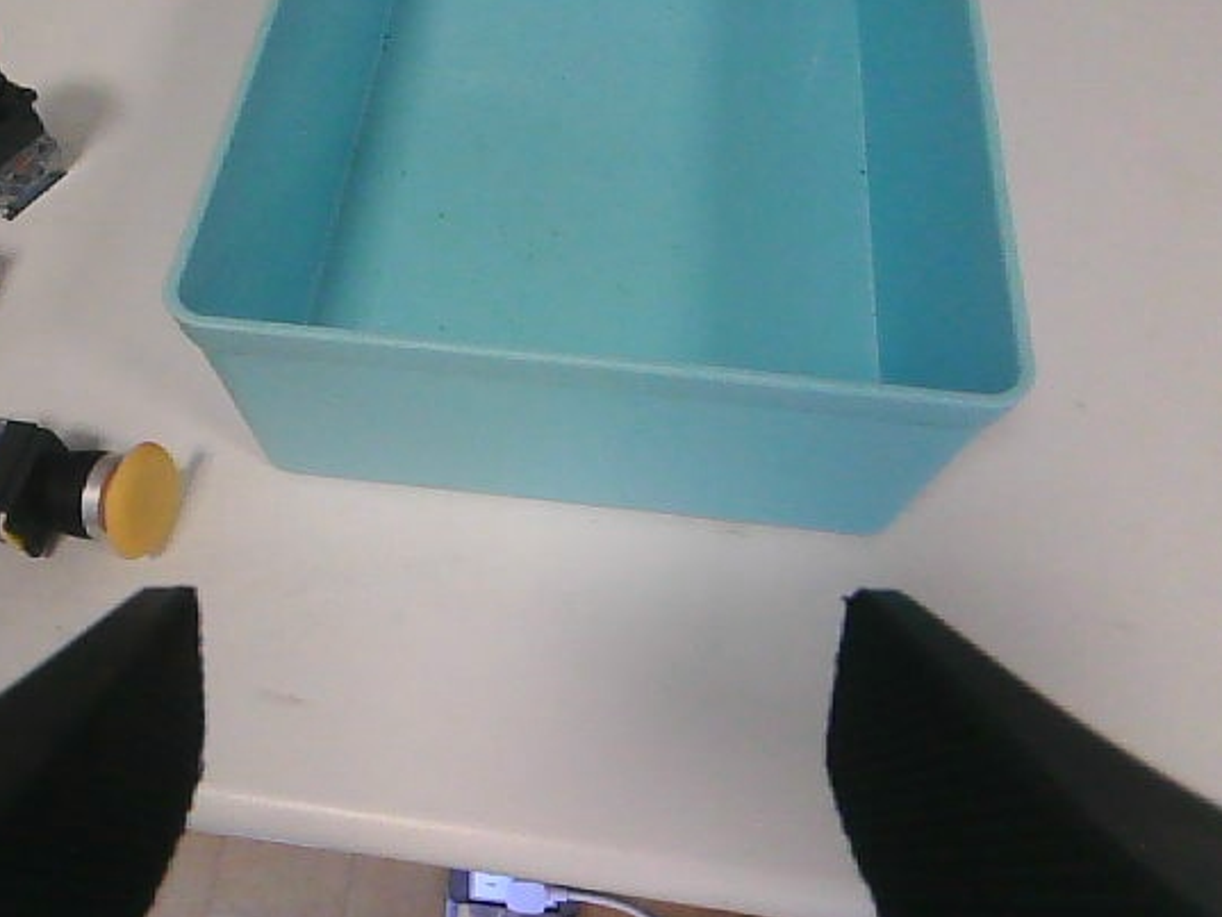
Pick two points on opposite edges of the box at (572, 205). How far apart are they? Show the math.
Actual size ~ 23.9 cm
Edge pixels: (201, 205), (1004, 205)
Size in pixels = 1004 - 201 = 803 px
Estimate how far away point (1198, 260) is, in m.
0.458
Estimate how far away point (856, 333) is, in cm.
43.3
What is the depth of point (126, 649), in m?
0.097
